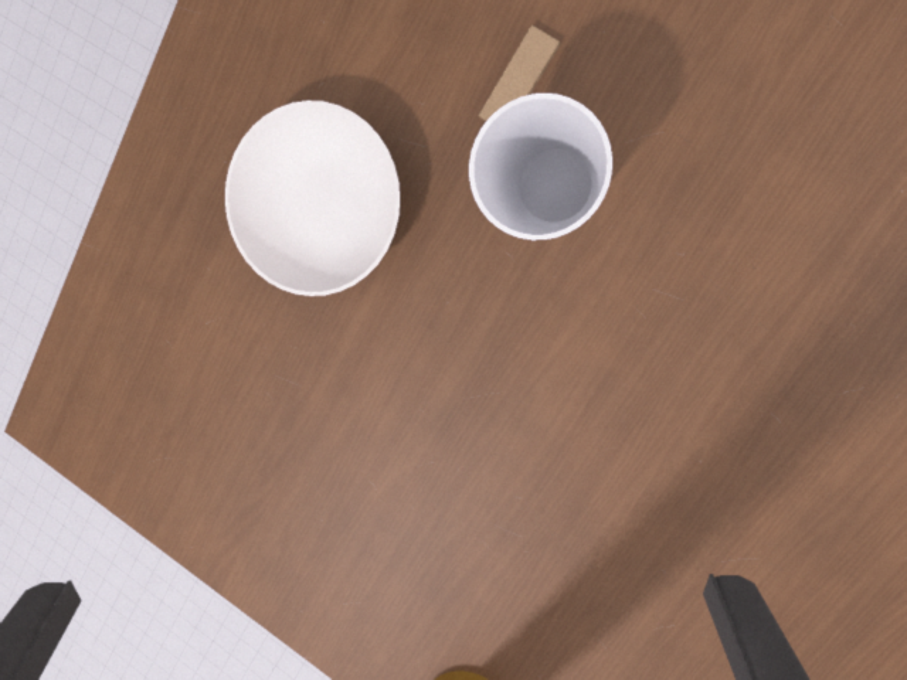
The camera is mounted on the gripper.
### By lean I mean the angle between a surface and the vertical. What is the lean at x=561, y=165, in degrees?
90

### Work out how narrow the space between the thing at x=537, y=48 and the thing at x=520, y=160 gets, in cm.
2.5

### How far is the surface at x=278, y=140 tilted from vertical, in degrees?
40

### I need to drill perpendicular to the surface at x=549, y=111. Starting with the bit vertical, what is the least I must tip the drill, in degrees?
83

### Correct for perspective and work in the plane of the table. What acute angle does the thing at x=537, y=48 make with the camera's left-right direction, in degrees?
58

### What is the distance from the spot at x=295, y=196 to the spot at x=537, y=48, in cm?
23.3

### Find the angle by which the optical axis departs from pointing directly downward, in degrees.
16

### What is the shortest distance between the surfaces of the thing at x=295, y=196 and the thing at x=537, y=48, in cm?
7.7

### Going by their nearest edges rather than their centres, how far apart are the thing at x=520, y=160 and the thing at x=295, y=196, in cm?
7.9

